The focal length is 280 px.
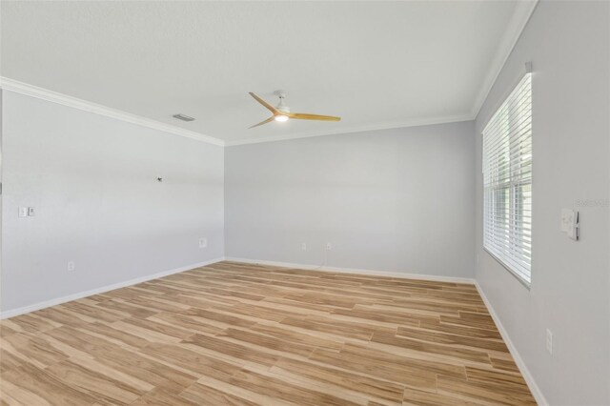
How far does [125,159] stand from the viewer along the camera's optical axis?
13.7 ft

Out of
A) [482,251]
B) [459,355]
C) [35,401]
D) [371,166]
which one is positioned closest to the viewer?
[35,401]

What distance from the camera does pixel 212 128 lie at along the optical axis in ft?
16.2

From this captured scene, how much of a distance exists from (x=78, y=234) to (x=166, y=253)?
4.57 ft

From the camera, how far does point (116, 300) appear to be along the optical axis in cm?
357

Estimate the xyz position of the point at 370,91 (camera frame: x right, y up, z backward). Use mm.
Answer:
(782, 1341, -3311)

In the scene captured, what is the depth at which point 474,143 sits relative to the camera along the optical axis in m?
4.18

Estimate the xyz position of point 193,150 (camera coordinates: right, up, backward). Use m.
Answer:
(-2.16, 1.02, -5.32)

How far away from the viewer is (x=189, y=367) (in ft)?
6.94

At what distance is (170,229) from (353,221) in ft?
10.6

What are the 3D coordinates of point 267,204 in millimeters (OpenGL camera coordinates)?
(-770, -29, -5656)

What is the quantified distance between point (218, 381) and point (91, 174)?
133 inches

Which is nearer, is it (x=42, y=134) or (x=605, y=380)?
(x=605, y=380)

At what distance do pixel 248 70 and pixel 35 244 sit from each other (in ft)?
10.5

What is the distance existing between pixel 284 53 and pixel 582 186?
2.26 m

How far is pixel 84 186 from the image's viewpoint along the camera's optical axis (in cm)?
371

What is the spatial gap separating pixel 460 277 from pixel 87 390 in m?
4.53

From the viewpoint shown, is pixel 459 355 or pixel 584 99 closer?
pixel 584 99

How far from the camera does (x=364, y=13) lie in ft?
6.43

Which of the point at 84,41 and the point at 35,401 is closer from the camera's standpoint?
the point at 35,401

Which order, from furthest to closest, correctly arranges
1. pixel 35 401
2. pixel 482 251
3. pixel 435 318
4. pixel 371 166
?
pixel 371 166, pixel 482 251, pixel 435 318, pixel 35 401

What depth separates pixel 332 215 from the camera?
5.07 metres

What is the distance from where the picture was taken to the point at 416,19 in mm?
2020
